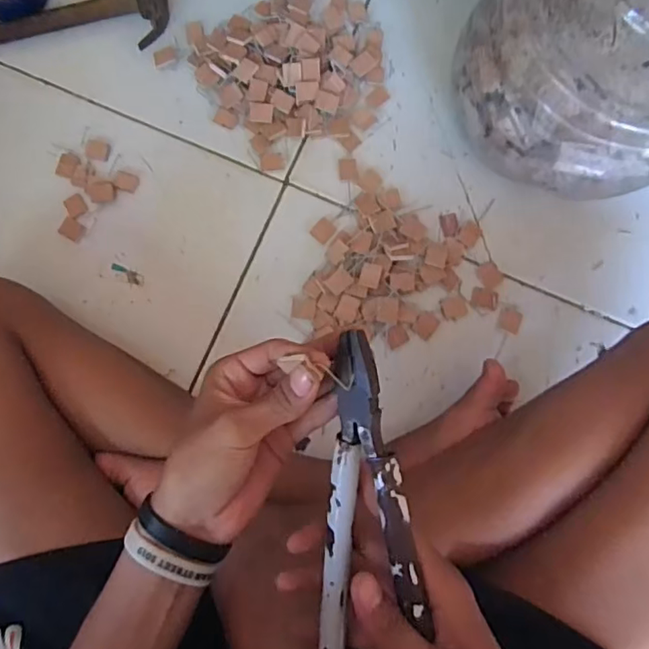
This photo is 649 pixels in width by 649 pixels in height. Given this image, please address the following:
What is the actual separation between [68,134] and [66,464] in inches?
13.28

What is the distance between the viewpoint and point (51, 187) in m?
0.527

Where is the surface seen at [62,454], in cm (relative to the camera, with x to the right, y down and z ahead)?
(-21.5, 10.5, 43.6)

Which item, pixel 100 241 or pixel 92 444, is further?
pixel 100 241

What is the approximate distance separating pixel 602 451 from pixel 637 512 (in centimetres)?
4.4

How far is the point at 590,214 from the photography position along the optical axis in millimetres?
595

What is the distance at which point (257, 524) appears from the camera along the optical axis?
444mm

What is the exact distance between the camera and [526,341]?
57.7 cm

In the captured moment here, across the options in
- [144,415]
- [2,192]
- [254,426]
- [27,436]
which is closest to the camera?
[254,426]

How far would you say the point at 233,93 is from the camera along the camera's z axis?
1.790ft

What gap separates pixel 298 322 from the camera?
550 mm

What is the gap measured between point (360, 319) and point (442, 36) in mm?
352

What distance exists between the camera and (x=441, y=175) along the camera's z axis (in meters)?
0.584

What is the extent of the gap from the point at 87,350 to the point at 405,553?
1.001ft

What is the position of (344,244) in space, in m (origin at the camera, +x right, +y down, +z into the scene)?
(0.018, -0.083, 0.549)

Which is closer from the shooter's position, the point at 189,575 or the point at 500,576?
the point at 189,575

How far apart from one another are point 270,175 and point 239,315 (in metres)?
0.153

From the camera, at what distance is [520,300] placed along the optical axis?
0.582 m

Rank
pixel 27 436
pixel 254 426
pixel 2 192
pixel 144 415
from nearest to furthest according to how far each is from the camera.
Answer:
1. pixel 254 426
2. pixel 27 436
3. pixel 144 415
4. pixel 2 192

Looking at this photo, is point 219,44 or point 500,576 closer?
point 500,576

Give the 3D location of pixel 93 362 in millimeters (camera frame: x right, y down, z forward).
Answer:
(-206, 33, 464)

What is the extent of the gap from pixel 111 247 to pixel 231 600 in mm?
335

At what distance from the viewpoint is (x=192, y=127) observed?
1.791 feet
